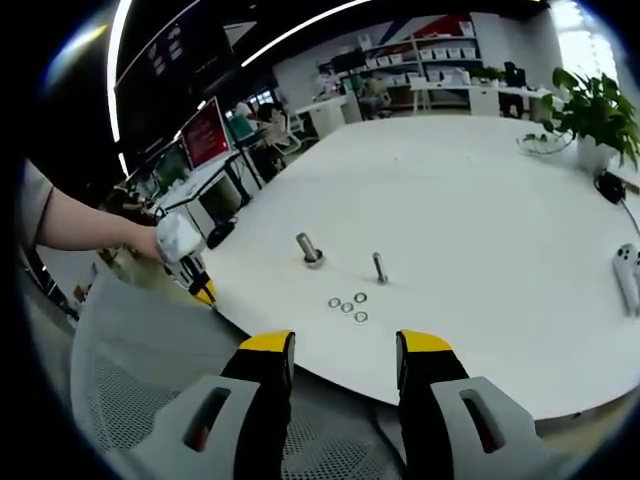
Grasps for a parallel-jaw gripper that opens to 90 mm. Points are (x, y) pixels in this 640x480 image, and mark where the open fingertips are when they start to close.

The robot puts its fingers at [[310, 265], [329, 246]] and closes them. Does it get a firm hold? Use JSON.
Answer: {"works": false, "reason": "misses"}

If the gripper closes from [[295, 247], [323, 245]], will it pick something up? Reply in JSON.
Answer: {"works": true}

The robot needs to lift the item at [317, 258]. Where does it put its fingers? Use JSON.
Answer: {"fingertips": [[295, 259], [321, 239]]}

